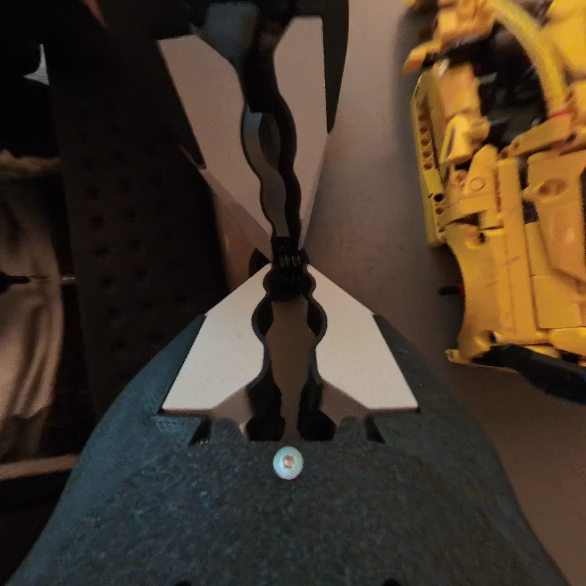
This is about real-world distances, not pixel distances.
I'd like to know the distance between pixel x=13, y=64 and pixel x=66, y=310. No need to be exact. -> Around 20 cm.
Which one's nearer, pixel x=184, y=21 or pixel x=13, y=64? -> Pixel x=184, y=21.
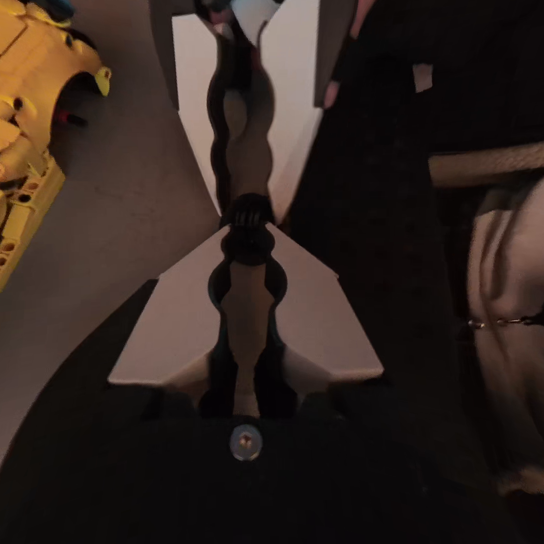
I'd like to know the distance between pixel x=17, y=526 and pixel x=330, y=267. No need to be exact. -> Around 15 cm.
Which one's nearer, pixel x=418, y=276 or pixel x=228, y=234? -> Pixel x=228, y=234.
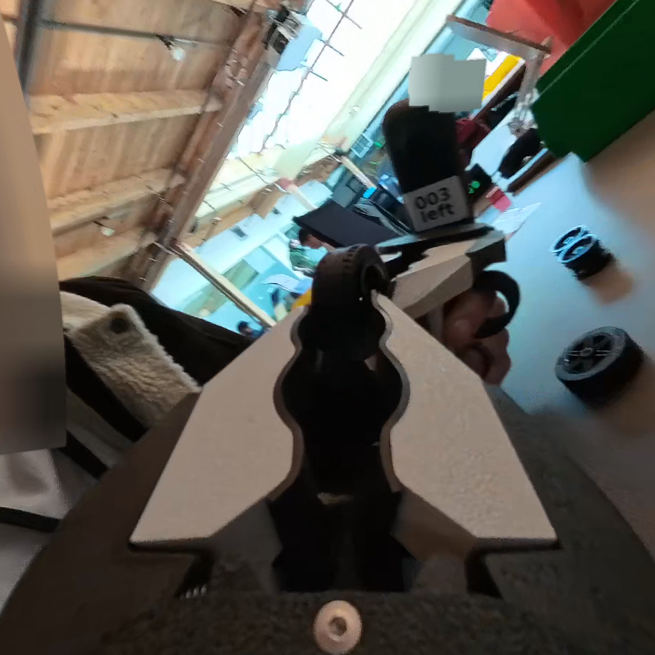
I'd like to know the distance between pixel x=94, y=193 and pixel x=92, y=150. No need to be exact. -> Around 60 cm.
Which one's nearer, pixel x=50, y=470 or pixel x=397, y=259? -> Pixel x=397, y=259.
